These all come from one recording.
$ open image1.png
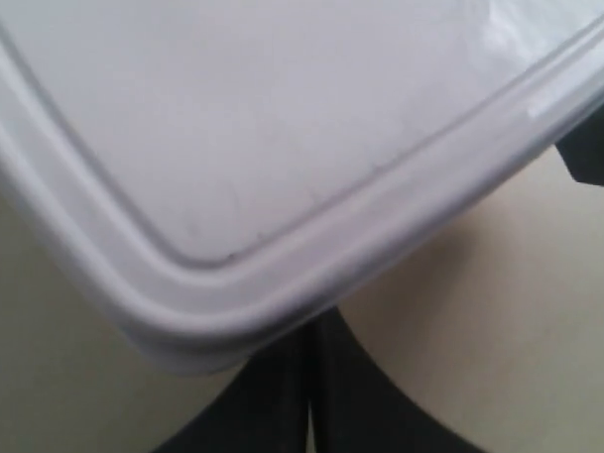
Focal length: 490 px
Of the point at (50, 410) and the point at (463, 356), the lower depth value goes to the point at (50, 410).
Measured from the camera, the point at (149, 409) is 139 millimeters away.
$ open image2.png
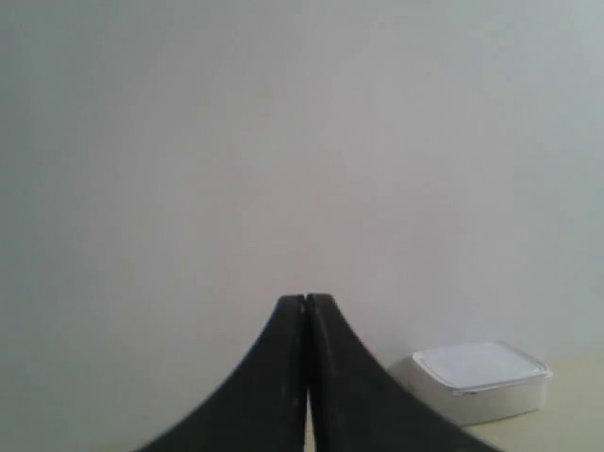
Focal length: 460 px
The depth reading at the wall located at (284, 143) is 672 millimeters.
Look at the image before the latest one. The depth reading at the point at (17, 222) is 144 millimeters.
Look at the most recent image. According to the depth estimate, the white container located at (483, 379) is 691 millimeters from the camera.
